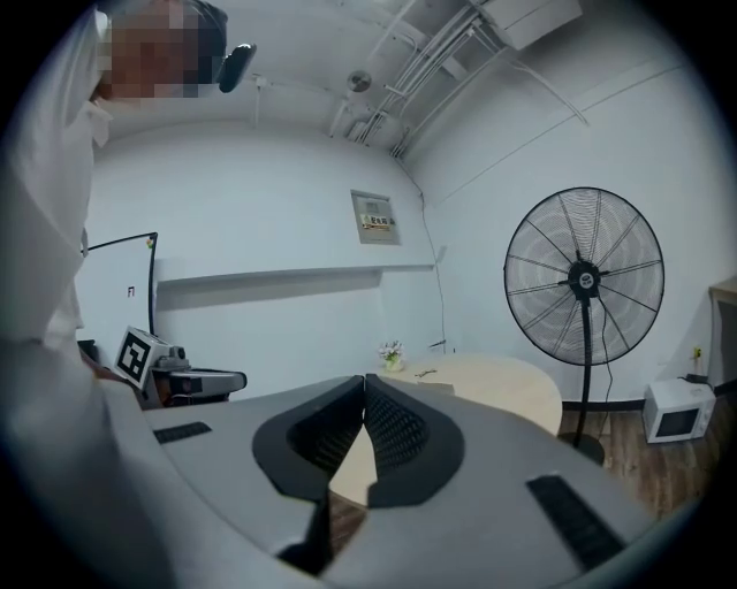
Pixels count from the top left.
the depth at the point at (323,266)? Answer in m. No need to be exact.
That's 1.24 m.
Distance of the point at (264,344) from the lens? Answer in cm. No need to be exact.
Close to 107 cm.
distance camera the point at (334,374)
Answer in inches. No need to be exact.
Maybe 49 in.
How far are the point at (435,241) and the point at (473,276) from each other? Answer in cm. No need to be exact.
58 cm
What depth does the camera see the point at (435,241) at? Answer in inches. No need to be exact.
The point at (435,241) sits about 73 in away.
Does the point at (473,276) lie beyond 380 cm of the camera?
No
